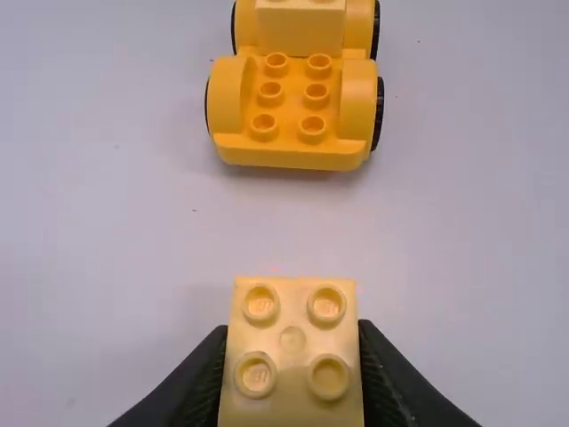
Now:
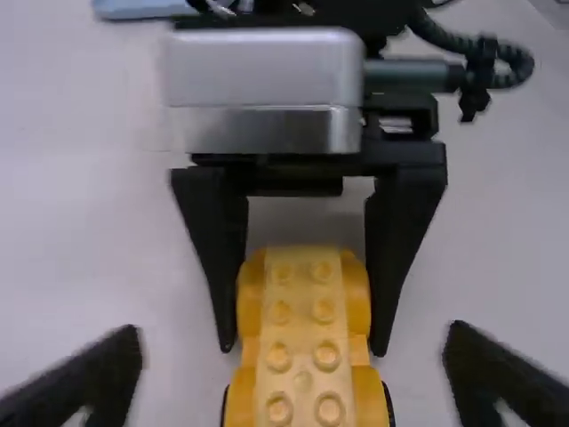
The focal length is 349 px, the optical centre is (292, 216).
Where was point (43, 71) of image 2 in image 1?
out of view
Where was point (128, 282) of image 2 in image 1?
[127, 33]
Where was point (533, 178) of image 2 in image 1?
out of view
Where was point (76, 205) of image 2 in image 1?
out of view
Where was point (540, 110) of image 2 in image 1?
out of view
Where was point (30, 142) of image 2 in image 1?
out of view
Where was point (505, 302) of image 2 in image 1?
[522, 62]
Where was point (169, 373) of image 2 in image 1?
[162, 97]
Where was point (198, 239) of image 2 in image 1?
moved
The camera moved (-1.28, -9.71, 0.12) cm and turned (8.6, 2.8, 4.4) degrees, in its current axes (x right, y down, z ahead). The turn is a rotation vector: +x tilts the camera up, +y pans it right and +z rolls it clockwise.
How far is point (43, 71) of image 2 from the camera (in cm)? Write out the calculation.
In image 1: out of view, so can't triangulate
Depth: about 33.0 cm
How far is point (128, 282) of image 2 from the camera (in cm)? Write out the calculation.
In image 1: (127, 33)
Lens distortion: small
With the camera's turn undone = (127, 33) rotated by (-8.6, -2.8, -4.4) degrees = (105, 105)
Parallax in y = 105 - 282 = -177 px
Pixels from centre = 105 - 216 = -111 px
Depth = (focal length * move down - pixels from centre * move ahead) / parallax = (349 * (-9.71) - (-111) * 0.12) / (-177) = (-3388.79 - (-13.32)) / (-177) = -3375.47 / (-177) = 19.1 cm
